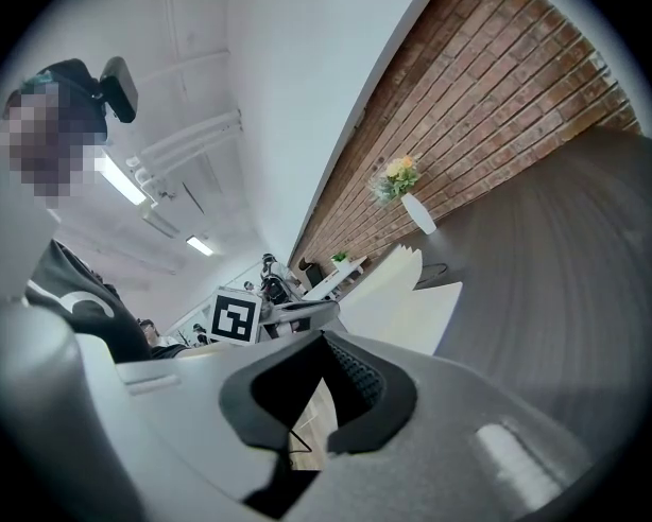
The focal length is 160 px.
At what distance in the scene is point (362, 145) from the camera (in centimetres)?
78.8

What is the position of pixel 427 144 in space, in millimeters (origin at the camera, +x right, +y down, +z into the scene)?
(452, -511, 546)

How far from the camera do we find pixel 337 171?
106.3cm

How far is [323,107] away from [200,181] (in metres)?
2.417

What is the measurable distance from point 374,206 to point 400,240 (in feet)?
0.936

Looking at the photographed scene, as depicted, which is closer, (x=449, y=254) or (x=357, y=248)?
(x=449, y=254)

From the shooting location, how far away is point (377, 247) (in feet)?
4.095

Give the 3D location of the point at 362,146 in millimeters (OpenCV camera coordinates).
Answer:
(212, -653, 792)

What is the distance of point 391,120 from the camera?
1.908 feet

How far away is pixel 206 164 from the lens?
1802 millimetres

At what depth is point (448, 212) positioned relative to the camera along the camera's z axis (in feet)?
2.178

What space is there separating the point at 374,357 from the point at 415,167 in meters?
0.738

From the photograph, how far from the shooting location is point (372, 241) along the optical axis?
1.250 metres

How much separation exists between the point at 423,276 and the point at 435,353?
0.271 metres

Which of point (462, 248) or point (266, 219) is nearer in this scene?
point (462, 248)

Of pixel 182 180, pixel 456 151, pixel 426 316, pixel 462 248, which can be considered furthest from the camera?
pixel 182 180

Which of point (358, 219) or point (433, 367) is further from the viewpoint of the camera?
point (358, 219)

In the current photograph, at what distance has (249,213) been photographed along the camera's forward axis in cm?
373.2

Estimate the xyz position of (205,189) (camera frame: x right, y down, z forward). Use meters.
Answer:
(-2.028, -1.191, 2.185)

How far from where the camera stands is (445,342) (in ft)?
0.659

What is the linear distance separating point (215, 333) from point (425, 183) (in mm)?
932

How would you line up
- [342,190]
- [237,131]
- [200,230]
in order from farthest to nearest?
1. [200,230]
2. [237,131]
3. [342,190]

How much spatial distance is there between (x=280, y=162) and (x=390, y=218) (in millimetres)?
1077
